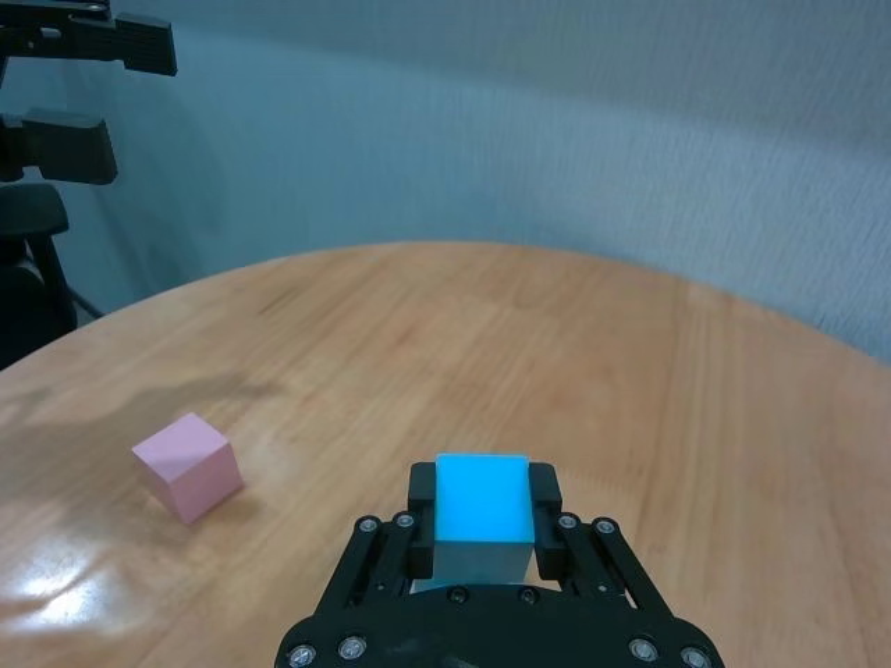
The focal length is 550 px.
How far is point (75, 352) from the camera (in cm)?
34.0
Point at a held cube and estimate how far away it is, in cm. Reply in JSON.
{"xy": [482, 503], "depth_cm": 15.4}
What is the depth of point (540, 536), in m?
0.14
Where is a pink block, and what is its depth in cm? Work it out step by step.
Position in the image: (188, 464)
Edge pixels: (164, 428), (217, 503)
Size in pixels = √((217 - 164)² + (503 - 428)²) = 92 px
Actual size ≈ 4.2 cm
Depth = focal length × actual size / size in pixels = 550 × 4.2 / 92 = 25.1 cm
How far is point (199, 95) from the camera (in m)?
0.78
